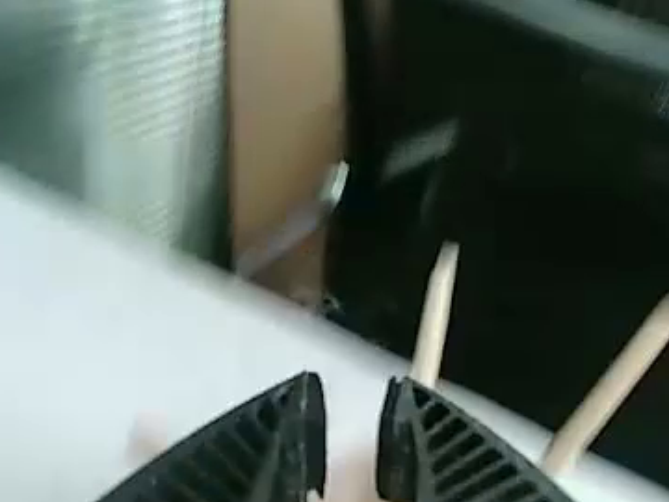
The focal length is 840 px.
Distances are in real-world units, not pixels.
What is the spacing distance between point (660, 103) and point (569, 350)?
25.5 cm

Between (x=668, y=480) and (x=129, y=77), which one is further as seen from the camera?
(x=129, y=77)

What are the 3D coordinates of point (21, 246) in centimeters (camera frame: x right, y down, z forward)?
(-16.7, -0.2, 45.4)

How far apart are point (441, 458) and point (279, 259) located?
1201 mm

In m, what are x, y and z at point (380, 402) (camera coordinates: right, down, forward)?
(0.022, 0.074, 0.408)

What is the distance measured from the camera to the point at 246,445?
113 millimetres

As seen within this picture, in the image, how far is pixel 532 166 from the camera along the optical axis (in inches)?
22.03

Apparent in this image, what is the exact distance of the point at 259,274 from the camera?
1.275 meters

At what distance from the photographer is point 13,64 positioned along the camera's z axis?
0.824 meters

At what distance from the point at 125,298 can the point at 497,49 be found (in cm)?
26.3

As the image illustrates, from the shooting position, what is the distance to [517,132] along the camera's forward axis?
0.546 meters

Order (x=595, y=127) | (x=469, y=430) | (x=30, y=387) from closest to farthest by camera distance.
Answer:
(x=469, y=430)
(x=30, y=387)
(x=595, y=127)

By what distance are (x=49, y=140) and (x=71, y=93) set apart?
0.054 meters

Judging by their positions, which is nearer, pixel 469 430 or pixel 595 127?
pixel 469 430

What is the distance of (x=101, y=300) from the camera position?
0.433 meters

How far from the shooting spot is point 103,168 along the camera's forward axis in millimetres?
972

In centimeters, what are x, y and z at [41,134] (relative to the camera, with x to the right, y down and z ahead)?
(-30.3, -12.0, 88.2)

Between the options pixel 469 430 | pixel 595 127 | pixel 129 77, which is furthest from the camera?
pixel 129 77

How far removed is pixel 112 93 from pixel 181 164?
0.155 meters

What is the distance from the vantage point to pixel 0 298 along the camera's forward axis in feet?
1.382

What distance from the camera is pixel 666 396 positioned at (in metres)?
0.658

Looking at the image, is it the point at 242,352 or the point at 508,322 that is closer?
the point at 242,352

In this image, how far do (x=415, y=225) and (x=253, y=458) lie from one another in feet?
1.867
